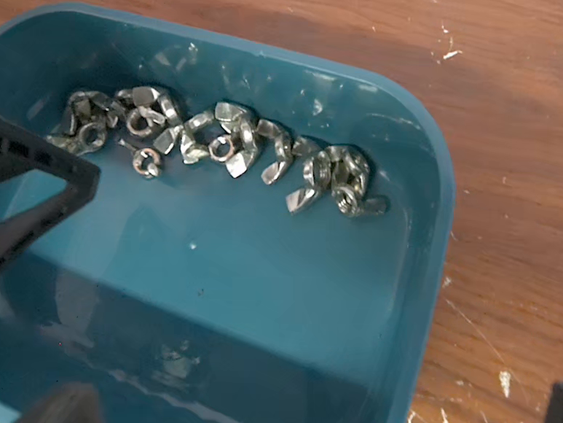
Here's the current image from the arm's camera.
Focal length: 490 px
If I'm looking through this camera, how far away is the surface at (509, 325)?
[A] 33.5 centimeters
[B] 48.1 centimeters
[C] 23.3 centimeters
C
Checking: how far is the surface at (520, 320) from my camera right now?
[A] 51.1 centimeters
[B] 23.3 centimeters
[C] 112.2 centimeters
B
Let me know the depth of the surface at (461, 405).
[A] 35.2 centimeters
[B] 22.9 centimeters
B
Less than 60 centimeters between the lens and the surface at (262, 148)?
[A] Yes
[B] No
A
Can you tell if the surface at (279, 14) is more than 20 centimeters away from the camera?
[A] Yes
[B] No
A
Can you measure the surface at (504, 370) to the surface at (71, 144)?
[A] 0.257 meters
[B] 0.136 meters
A
